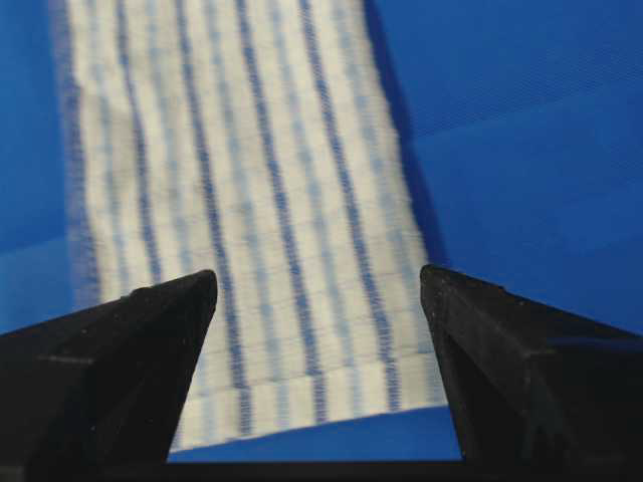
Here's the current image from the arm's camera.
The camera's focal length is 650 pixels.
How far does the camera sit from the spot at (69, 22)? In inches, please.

11.4

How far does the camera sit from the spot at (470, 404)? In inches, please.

5.1

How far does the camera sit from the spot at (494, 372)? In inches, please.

4.1

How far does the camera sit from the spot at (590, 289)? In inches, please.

8.7

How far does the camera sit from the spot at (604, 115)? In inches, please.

9.4

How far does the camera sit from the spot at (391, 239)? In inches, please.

9.4

